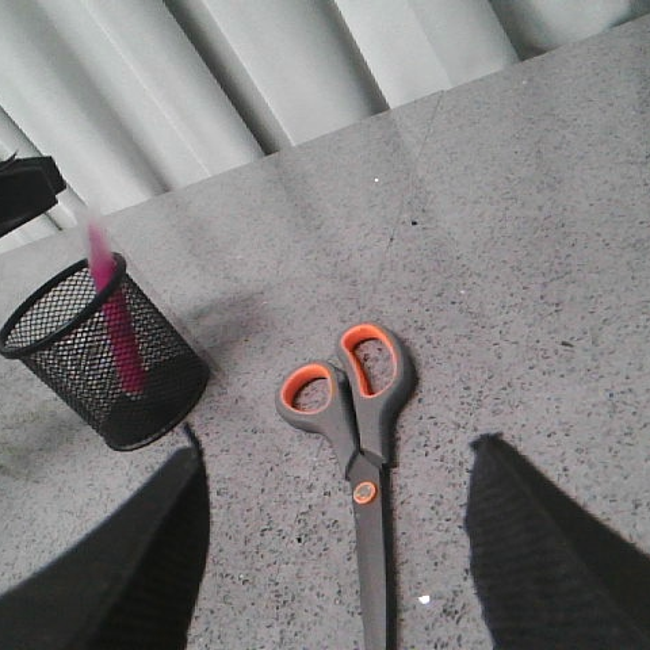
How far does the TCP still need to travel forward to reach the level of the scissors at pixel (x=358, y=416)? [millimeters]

Around 192 millimeters.

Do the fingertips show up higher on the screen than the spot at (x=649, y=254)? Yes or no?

No.

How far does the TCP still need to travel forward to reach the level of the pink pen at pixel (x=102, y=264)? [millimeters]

Around 309 millimeters.

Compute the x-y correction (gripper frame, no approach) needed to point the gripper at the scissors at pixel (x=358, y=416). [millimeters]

Right: 9 millimeters; down: 95 millimeters.

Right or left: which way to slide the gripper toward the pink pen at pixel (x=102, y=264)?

Left.

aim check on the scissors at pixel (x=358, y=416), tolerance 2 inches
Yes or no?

No.

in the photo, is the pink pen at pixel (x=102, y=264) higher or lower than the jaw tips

Higher.

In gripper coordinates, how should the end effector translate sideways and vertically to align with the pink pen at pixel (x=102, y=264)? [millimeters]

Left: 149 millimeters; down: 50 millimeters.

